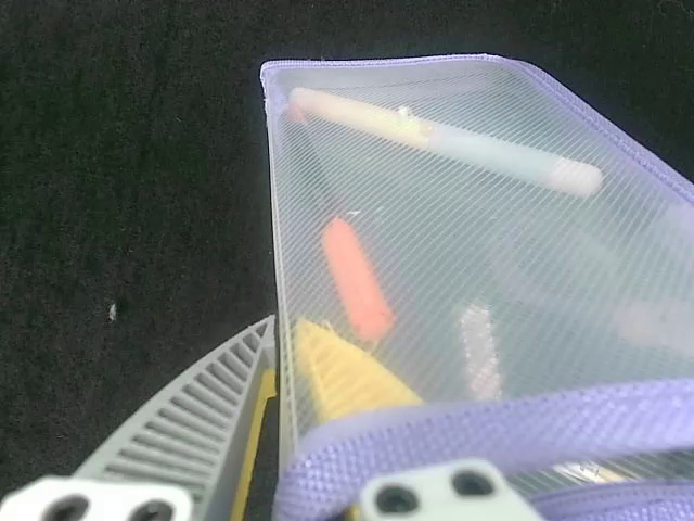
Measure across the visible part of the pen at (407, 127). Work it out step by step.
Real size ≈ 14.9 cm
Opposite edges: (290, 92), (600, 185)
Size in pixels = √((600 - 290)² + (185 - 92)²) = 324 px
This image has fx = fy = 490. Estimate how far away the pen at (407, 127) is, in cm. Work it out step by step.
Depth = focal length · real size / size in pixels = 490 · 14.9 / 324 = 22.5 cm
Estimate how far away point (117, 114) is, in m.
0.307
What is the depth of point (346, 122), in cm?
22.5
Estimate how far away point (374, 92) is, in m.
0.232
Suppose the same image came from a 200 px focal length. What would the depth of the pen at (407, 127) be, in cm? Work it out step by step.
Depth = focal length · real size / size in pixels = 200 · 14.9 / 324 = 9.2 cm
